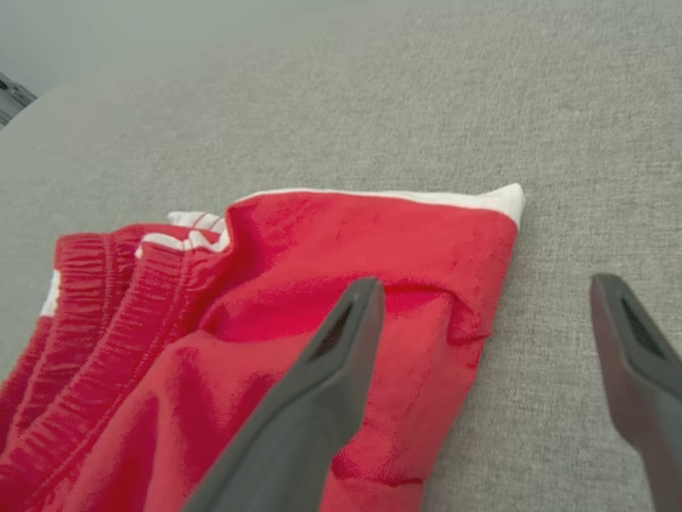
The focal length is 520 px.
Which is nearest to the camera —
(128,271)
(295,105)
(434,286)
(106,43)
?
(434,286)

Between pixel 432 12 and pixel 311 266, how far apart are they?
8.46 inches

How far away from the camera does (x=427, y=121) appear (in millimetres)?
252

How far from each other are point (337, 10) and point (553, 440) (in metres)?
0.341

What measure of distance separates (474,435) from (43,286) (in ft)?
0.933

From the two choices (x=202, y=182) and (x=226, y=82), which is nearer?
(x=202, y=182)

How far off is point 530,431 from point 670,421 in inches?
3.68

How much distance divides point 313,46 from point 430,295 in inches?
10.04

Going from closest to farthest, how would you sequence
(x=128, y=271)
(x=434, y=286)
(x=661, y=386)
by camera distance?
(x=661, y=386) → (x=434, y=286) → (x=128, y=271)

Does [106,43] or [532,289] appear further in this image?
[106,43]

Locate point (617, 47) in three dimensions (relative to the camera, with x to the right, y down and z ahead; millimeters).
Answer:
(126, -97, 218)

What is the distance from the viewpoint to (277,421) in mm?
79

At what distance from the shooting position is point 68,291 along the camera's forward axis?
20.6cm

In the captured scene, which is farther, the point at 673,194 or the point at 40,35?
the point at 40,35

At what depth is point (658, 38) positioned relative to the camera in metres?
0.208

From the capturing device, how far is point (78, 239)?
21.6cm

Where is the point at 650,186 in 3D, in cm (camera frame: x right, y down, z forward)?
(11.2, -2.5, 17.1)

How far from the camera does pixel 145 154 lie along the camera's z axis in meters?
0.375

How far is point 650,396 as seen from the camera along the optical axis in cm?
7.1

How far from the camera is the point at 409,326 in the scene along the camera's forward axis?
15.7 cm

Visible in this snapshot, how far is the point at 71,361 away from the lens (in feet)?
0.653

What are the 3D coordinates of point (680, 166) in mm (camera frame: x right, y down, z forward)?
(123, -33, 169)
